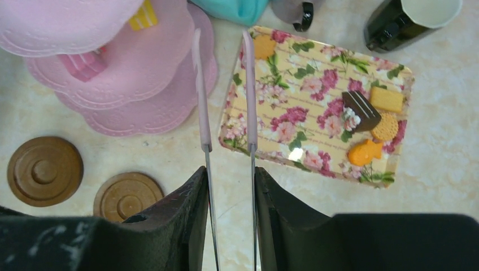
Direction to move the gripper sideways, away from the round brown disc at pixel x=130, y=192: right.
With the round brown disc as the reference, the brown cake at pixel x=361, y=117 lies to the right in the picture.
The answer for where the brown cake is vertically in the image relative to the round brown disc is up.
